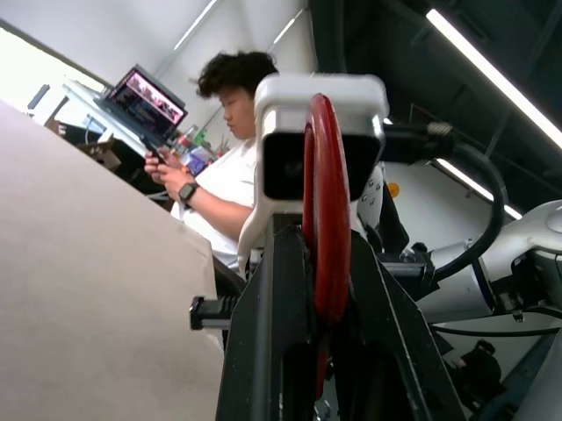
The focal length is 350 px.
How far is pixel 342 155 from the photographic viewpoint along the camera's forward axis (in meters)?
0.064

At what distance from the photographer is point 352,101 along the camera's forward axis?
0.121 meters

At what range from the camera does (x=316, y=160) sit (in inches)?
2.62

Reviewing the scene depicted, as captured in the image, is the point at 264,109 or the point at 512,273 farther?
the point at 512,273

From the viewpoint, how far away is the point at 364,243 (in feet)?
0.263

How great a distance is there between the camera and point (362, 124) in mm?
119

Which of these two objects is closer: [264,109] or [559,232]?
[264,109]

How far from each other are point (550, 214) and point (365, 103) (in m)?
0.224

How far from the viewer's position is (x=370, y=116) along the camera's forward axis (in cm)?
12.1

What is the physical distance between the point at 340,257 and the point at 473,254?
0.432 ft

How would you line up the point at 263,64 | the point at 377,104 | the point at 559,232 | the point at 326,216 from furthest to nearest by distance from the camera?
the point at 263,64, the point at 559,232, the point at 377,104, the point at 326,216

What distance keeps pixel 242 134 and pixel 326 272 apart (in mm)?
960

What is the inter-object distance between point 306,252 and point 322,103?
0.032 meters

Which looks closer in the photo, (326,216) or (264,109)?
(326,216)

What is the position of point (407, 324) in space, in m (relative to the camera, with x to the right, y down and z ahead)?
(0.022, 0.020, 0.061)

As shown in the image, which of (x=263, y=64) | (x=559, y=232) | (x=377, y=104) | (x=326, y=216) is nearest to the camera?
(x=326, y=216)

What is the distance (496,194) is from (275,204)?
92mm

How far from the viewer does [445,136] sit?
4.99 inches

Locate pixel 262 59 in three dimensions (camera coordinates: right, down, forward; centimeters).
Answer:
(-5.1, -41.4, 93.0)

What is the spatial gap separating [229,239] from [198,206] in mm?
119

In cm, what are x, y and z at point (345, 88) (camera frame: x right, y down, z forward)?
(2.4, -4.6, 12.7)

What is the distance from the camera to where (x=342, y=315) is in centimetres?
6.2

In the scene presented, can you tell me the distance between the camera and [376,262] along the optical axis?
7.3cm
